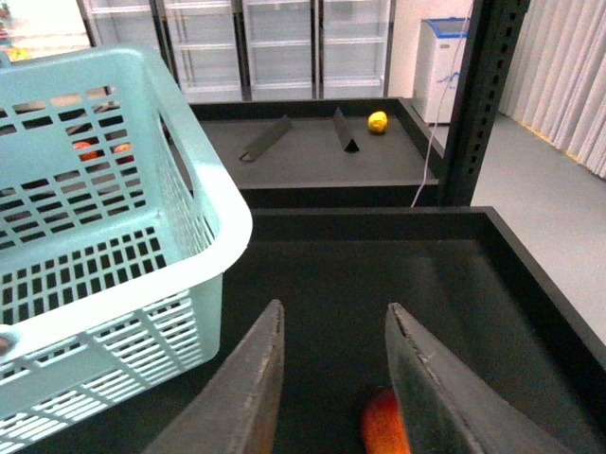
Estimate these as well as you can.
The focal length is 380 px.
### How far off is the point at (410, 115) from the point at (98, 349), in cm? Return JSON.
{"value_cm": 127.1}

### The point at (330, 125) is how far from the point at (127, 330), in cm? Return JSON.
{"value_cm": 129.0}

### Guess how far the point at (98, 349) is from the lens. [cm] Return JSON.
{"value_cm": 19.9}

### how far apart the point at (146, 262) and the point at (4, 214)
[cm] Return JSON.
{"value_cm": 13.6}

